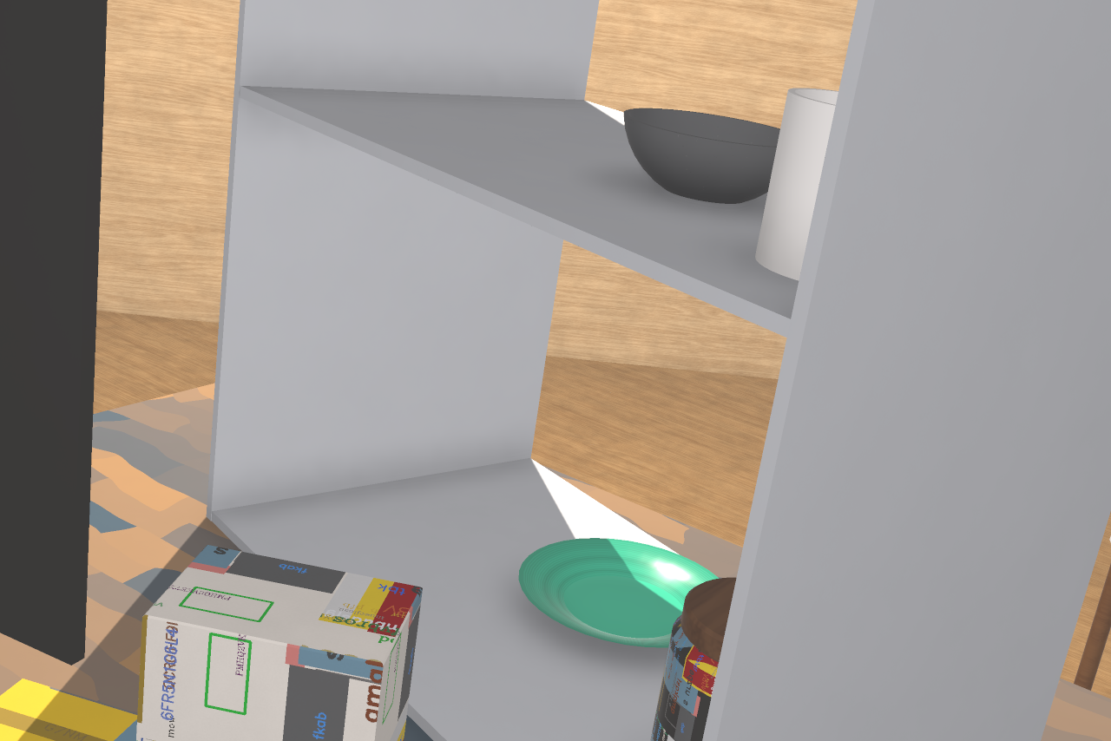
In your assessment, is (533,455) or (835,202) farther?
(533,455)

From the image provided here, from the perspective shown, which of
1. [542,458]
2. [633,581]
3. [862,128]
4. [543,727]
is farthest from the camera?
[542,458]

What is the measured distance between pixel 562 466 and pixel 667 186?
249.8cm

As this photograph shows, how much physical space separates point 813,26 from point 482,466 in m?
2.92

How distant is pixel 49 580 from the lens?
594mm

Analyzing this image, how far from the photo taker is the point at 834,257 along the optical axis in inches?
20.63

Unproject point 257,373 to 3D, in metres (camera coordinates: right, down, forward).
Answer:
(-0.217, 0.002, 0.975)

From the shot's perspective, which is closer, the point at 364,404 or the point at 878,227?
the point at 878,227

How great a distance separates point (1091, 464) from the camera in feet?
2.36

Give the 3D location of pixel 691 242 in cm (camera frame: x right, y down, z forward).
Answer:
(6.5, -6.1, 63.9)

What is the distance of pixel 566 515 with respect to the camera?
42.25 inches

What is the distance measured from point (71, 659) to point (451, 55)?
1.789 feet

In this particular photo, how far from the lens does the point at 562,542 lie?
0.99 m

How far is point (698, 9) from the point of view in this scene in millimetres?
3702

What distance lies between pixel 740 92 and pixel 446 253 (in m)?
2.90

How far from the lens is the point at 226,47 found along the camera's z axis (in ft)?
11.80

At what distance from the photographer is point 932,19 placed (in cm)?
51.1
